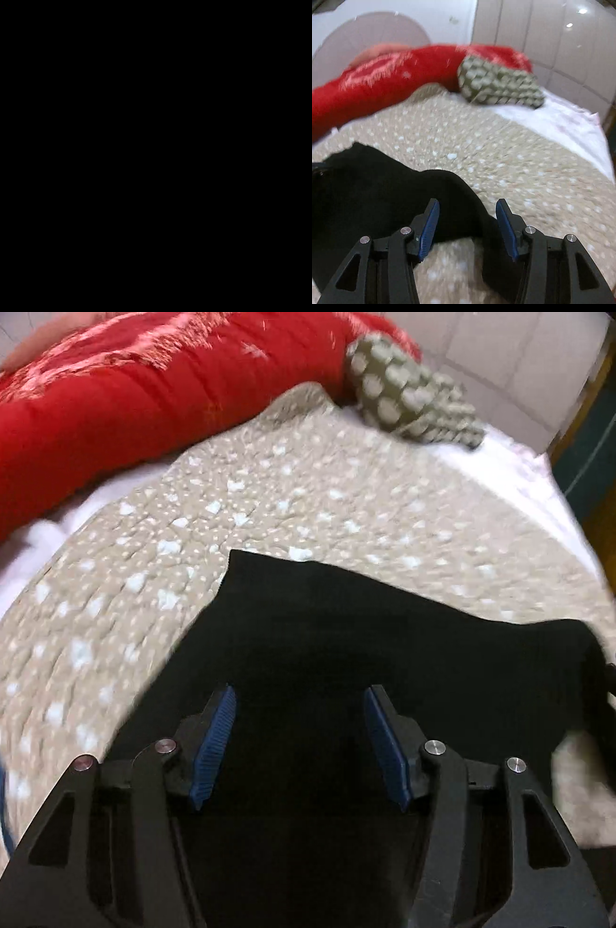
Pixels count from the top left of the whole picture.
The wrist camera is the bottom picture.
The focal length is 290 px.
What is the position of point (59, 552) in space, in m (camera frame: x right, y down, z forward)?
(-0.174, -0.048, 0.147)

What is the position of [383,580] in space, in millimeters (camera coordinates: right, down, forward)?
(57, -30, 217)

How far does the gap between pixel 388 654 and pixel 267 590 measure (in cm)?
8.4

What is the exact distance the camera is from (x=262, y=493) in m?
0.241

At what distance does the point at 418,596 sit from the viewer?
0.666 ft

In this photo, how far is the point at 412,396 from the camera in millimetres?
345

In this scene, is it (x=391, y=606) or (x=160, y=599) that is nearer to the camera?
(x=160, y=599)

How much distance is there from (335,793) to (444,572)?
20.2cm

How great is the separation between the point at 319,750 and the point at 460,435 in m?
0.682

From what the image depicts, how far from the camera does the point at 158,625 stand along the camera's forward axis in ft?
0.495

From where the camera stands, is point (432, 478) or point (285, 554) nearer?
point (285, 554)

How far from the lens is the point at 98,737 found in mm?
115

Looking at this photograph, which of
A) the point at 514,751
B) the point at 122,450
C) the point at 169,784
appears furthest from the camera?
the point at 122,450

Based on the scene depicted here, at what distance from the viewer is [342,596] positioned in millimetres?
189

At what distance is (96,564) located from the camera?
15.3 cm

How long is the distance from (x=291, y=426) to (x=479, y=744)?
406 millimetres

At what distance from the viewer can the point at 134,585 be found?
6.19 inches
